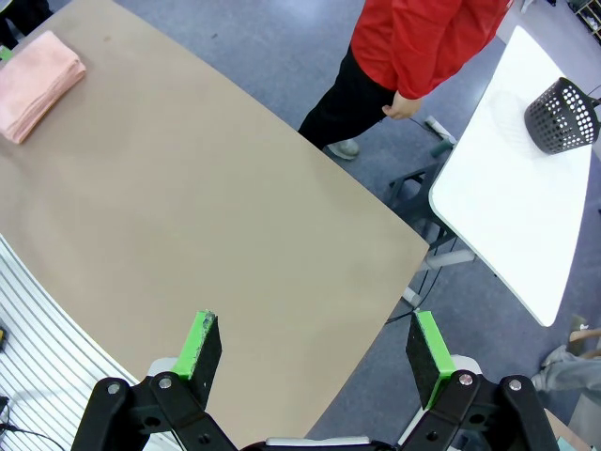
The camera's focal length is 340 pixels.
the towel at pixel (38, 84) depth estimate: 54.6 centimetres
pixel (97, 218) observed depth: 58.7 centimetres
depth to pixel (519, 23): 217.3 centimetres
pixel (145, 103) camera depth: 65.5 centimetres
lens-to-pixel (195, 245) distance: 62.6 centimetres
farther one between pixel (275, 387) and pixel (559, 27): Pixel (559, 27)
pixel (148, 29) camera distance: 69.2 centimetres
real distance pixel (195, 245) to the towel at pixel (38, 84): 54.0 centimetres
